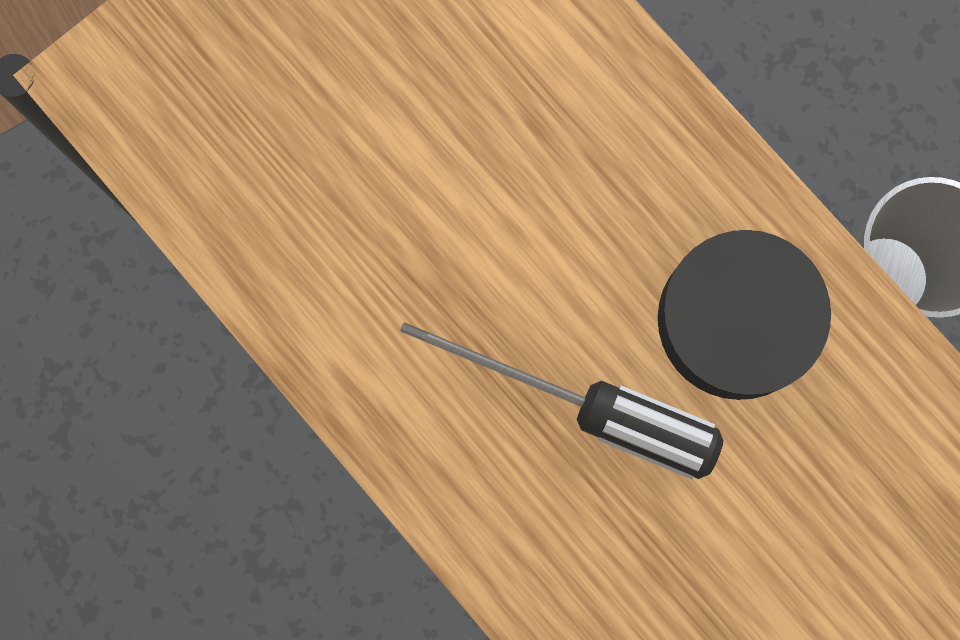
- the cap seen at (744, 315) depth (from camera) (inches): 20.5
- depth separation the screwdriver seen at (620, 417) to the cup seen at (919, 242) (inches): 12.8
- point (317, 52) distance from lens (inches): 21.9
- point (345, 24) camera distance (inches): 22.0
- point (909, 306) camera range (inches): 21.4
- point (677, 196) depth (from camera) (inches): 21.6
- point (872, 37) depth from viewpoint (inches): 34.5
- depth to point (941, 143) (inches): 34.1
